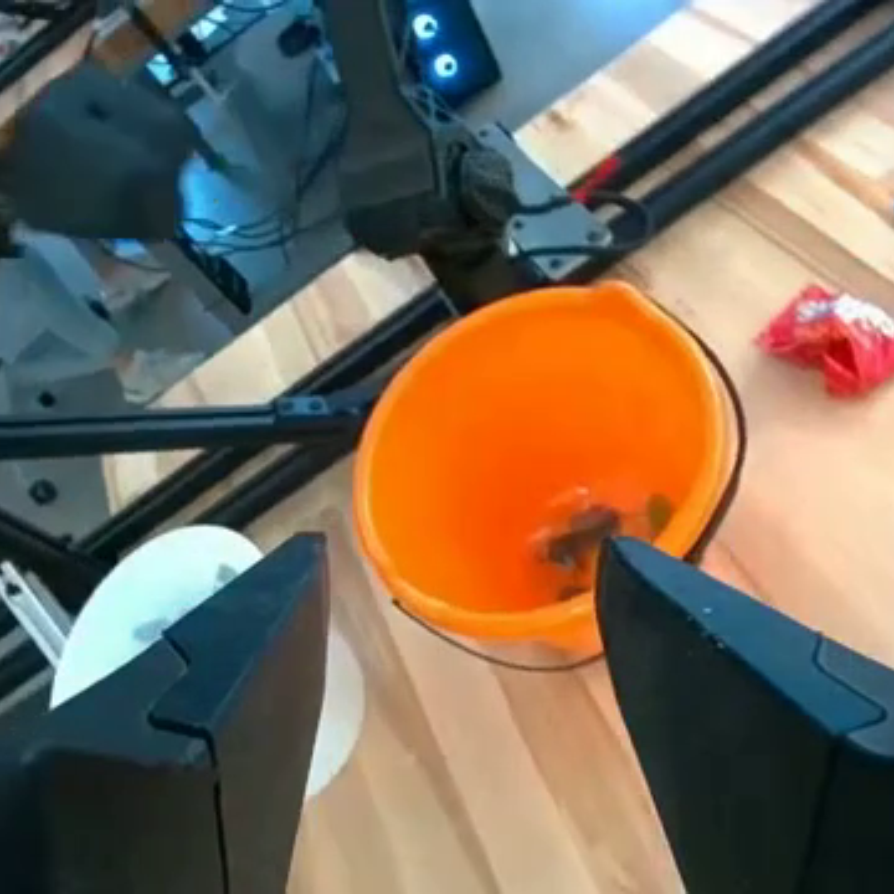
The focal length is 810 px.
Operator: Determine the left-right offset of the orange bucket located at (550,473) from the fingertips.
(A) left by 7 cm
(B) right by 7 cm
Robot: (B)
